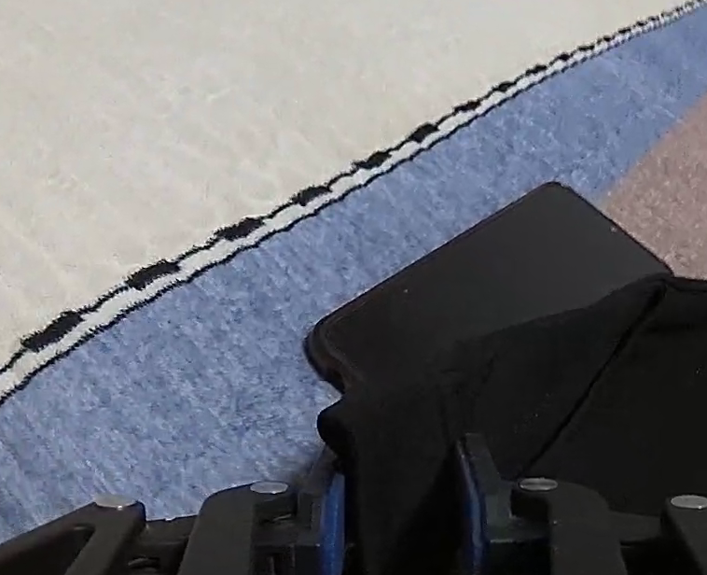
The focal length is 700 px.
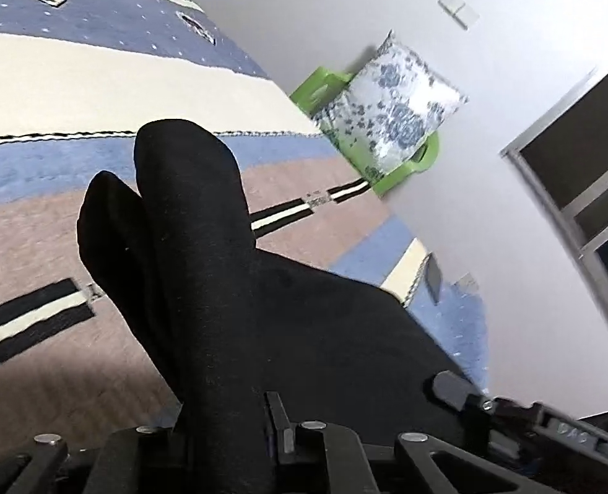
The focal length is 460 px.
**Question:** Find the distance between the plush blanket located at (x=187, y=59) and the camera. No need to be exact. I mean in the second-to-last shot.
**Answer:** 32 cm.

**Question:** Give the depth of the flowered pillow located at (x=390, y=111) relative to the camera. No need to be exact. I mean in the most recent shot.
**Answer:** 172 cm.

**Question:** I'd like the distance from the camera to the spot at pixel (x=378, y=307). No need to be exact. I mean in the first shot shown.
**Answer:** 24 cm.

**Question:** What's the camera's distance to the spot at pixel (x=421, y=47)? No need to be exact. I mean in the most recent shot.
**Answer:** 184 cm.

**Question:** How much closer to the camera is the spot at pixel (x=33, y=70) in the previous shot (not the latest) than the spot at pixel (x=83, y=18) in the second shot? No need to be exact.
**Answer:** 41 cm.

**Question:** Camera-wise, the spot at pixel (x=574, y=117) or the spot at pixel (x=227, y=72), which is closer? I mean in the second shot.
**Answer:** The spot at pixel (x=227, y=72).

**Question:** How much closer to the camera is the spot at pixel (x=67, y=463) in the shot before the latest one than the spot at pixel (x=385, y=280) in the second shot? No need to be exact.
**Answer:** 73 cm.

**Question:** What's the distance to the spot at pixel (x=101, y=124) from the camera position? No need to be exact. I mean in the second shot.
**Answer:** 52 cm.

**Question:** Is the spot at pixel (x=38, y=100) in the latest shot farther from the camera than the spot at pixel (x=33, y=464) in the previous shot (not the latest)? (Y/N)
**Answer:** Y.

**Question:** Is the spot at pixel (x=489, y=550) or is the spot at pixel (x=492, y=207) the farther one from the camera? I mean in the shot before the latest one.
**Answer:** The spot at pixel (x=492, y=207).

